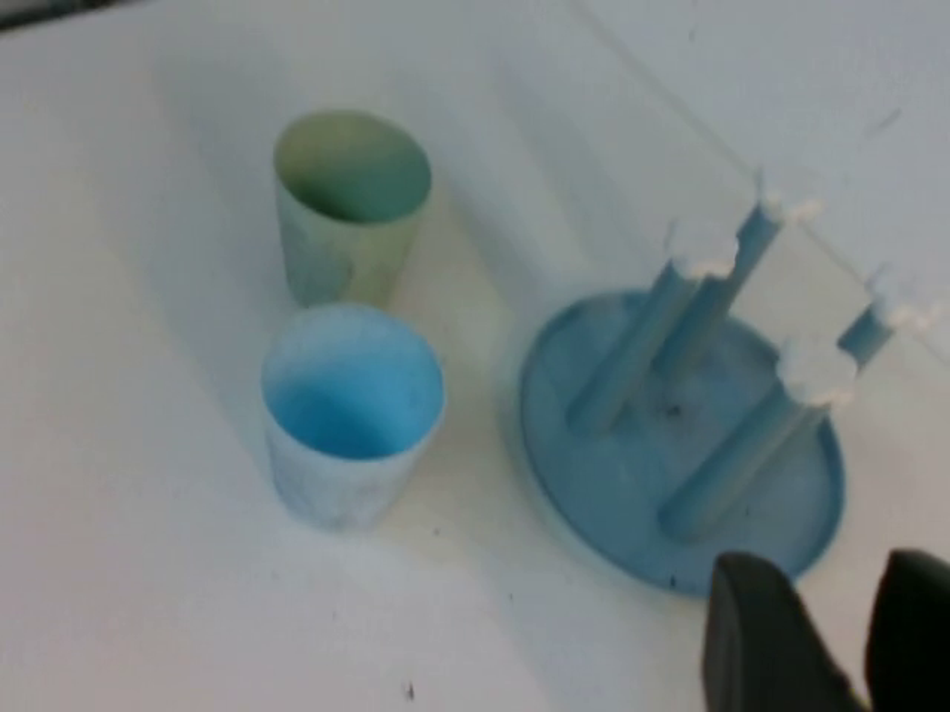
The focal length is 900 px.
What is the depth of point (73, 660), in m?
0.358
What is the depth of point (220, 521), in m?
0.402
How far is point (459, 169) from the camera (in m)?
0.560
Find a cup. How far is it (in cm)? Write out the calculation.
Location: (354, 177)
Opposite edges: (278, 208), (422, 208)
Span in the image = 422 - 278 = 144 px
Real span ≈ 6.9 cm
Depth = focal length * real span / span in the image = 900 * 6.9 / 144 = 43.1 cm
